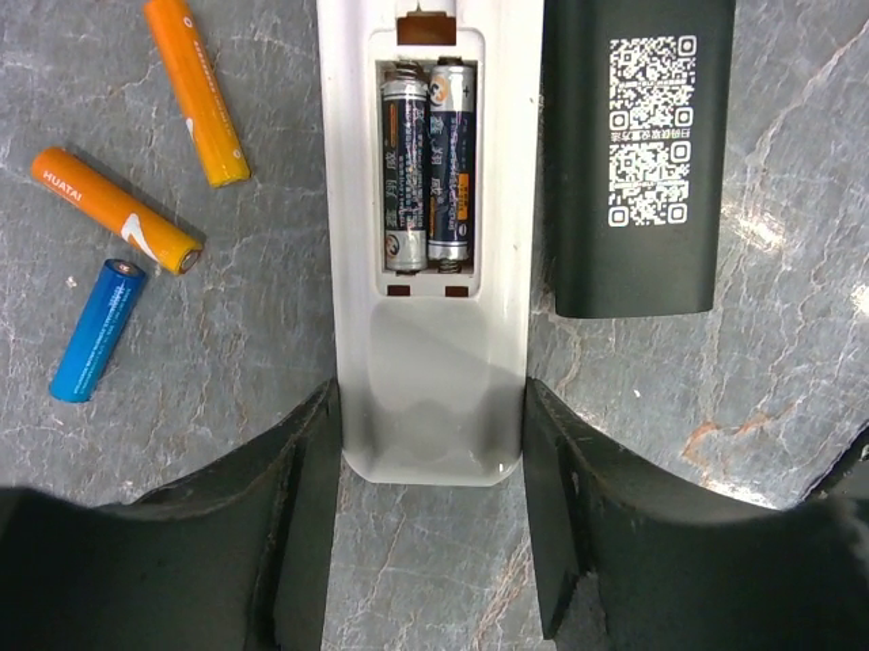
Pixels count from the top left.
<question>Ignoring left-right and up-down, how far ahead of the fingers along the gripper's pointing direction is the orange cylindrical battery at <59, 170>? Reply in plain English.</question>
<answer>Looking down the gripper's axis, the fingertips are behind the orange cylindrical battery at <59, 170> by 3.3cm.</answer>
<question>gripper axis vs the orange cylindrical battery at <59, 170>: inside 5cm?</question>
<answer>no</answer>
